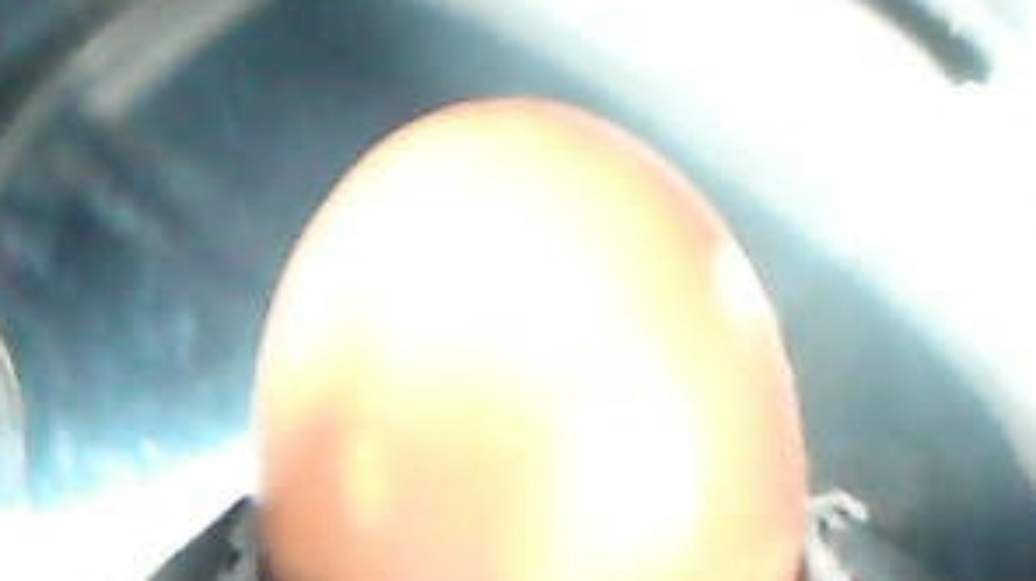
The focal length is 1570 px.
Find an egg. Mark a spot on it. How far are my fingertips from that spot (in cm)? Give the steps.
Where the fingertips would meet: pixel (551, 534), depth ≈ 13.4 cm
Egg: pixel (530, 428), depth ≈ 11.0 cm
Forward = object depth - fingertip depth = 11.0 - 13.4 = -2.4 cm
Right of the fingertips ≈ -0.1 cm
Down from the fingertips ≈ -1.2 cm
Straight-line distance = sqrt(forward^2 + right^2 + down^2) = sqrt((-2.4)^2 + (-0.1)^2 + (-1.2)^2) = 2.7 cm
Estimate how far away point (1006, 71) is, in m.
0.18
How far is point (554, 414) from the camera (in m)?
0.11
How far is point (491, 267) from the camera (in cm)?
11.6
